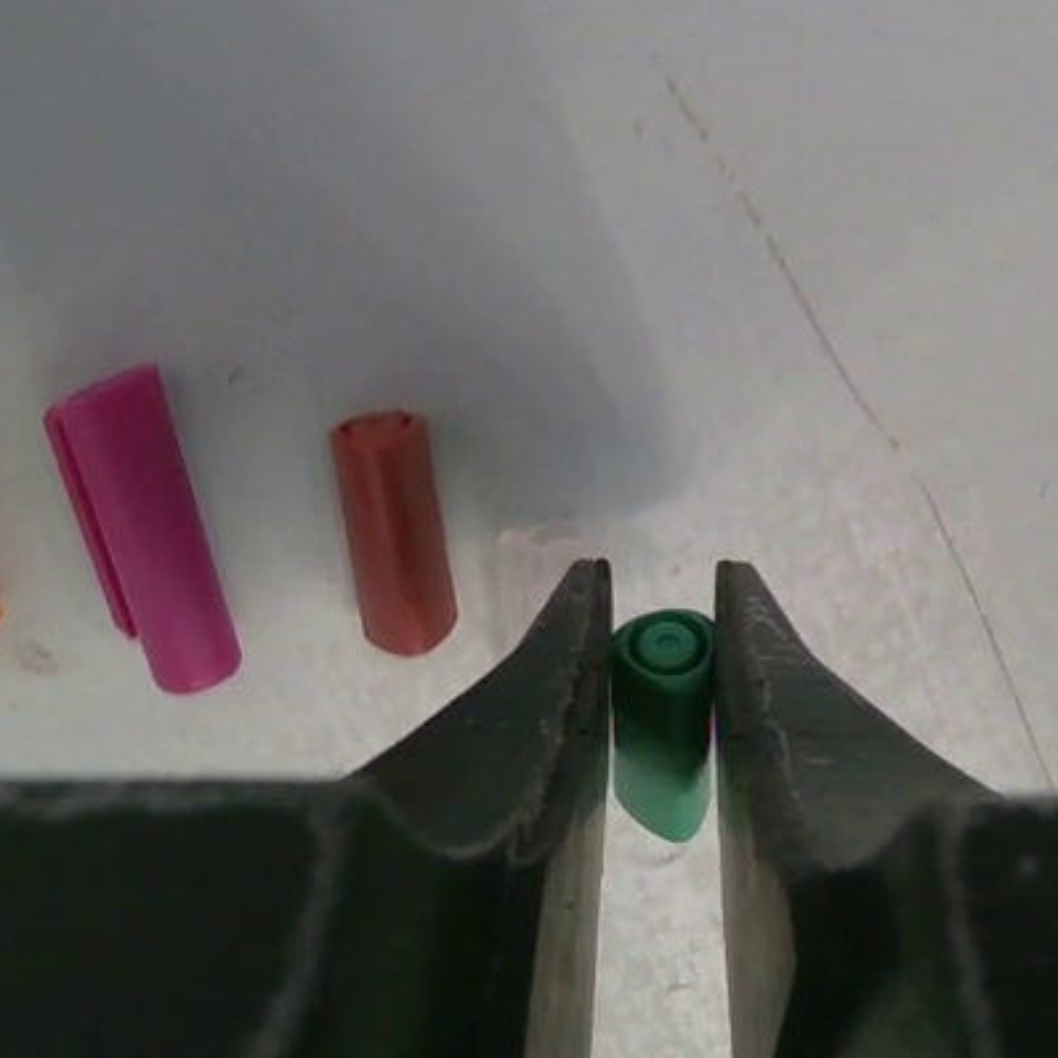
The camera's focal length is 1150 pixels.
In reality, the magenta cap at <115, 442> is 1.4 cm wide.
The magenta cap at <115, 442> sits 13.2 cm from the camera.
